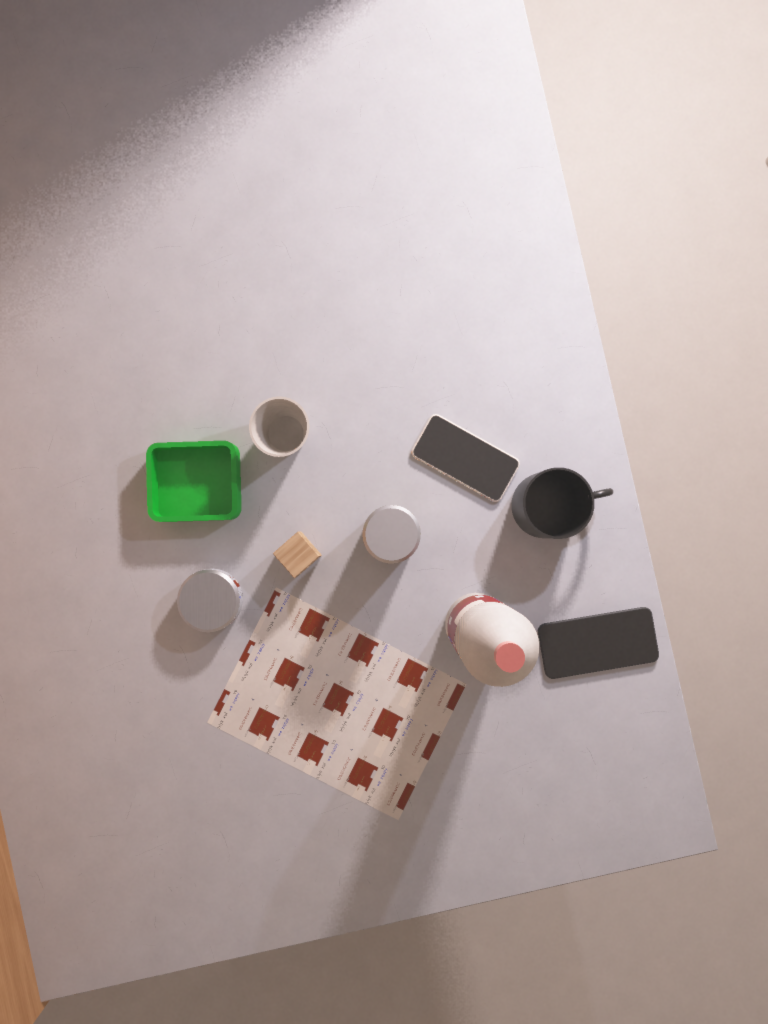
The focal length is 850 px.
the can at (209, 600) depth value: 1.14 meters
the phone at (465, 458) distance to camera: 1.17 meters
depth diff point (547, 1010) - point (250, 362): 0.61 meters
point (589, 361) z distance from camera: 1.18 meters
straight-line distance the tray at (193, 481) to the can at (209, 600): 0.17 meters
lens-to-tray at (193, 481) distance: 1.18 meters
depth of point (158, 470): 1.18 meters
